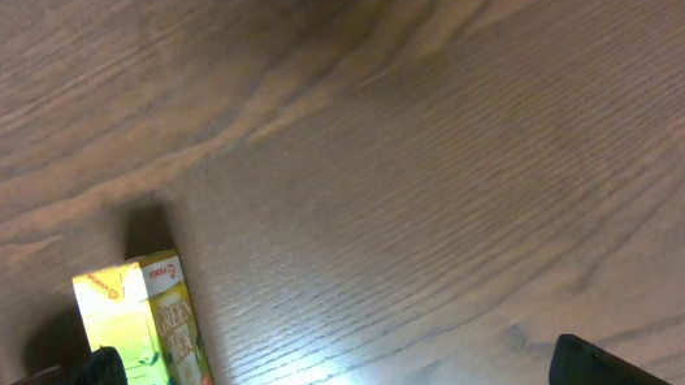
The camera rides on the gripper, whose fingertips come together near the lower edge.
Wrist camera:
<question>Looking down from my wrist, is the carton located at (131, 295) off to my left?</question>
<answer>Yes.</answer>
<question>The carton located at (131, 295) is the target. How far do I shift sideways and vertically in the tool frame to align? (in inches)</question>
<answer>left: 4.1 / down: 2.2</answer>
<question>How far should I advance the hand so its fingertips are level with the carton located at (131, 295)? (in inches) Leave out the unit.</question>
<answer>4.4</answer>
